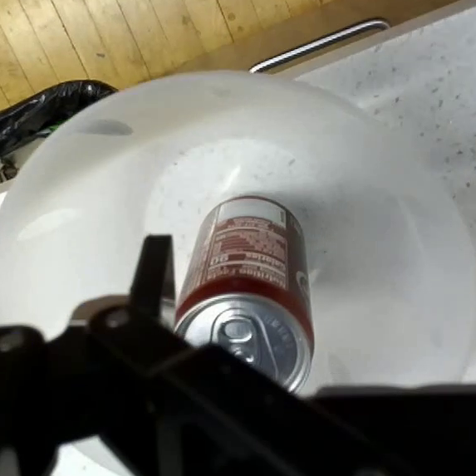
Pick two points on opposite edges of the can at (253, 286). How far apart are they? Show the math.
Physical size ≈ 5.3 cm
Edge pixels: (189, 266), (309, 304)
Size in pixels = sqrt((309 - 189)^2 + (304 - 266)^2) = 126 px
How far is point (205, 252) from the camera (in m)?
0.265
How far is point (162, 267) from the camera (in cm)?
14.2
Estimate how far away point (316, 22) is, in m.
0.838
